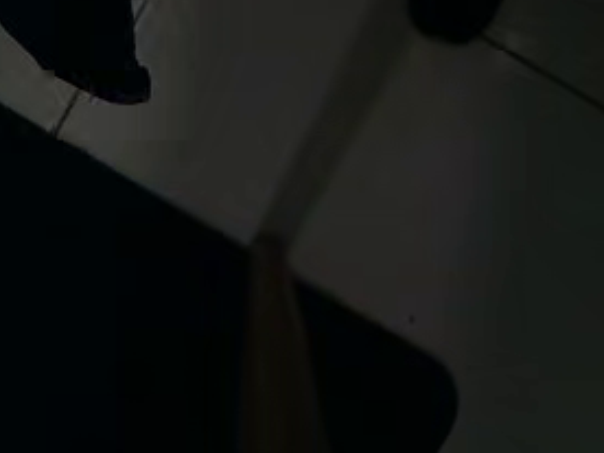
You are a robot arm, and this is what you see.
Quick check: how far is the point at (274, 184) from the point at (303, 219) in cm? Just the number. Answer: 3.5
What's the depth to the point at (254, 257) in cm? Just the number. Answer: 65.3
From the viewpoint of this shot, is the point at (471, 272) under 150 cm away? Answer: yes
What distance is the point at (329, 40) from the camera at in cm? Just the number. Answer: 65.4
